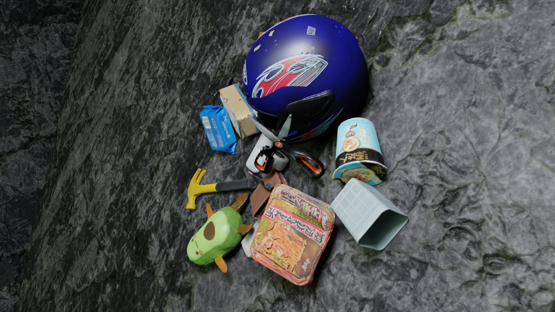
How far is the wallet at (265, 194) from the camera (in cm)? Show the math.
Endpoints: (282, 175), (252, 212)
Actual span ≈ 12.5 cm
Apparent span = √((282 − 252)² + (212 − 175)²) = 48 px
Focal length ≈ 400 px
Distance = focal length × actual span ÷ apparent span = 400 × 12.5 ÷ 48 = 104.2 cm
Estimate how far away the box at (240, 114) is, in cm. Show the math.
Endpoints: (228, 85), (252, 135)
Actual span ≈ 15.9 cm
Apparent span = √((252 − 228)² + (135 − 85)²) = 55 px
Distance = focal length × actual span ÷ apparent span = 400 × 15.9 ÷ 55 = 115.6 cm
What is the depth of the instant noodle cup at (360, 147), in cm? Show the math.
Endpoints: (362, 117), (362, 181)
Actual span ≈ 13.3 cm
Apparent span = 181 − 117 = 64 px
Distance = focal length × actual span ÷ apparent span = 400 × 13.3 ÷ 64 = 83.1 cm
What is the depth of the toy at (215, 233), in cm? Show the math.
Endpoints: (240, 194), (207, 265)
Actual span ≈ 21.1 cm
Apparent span = √((240 − 207)² + (265 − 194)²) = 78 px
Distance = focal length × actual span ÷ apparent span = 400 × 21.1 ÷ 78 = 108.2 cm
